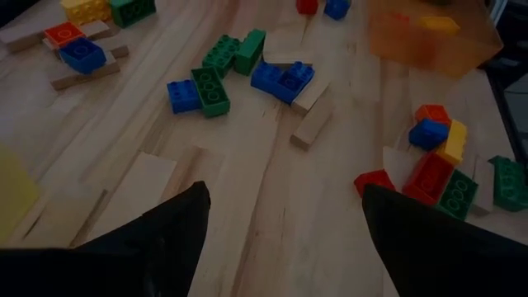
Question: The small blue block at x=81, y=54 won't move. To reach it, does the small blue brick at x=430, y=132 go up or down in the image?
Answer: up

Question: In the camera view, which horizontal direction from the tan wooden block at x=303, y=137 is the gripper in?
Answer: left

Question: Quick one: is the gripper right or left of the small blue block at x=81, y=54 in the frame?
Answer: right

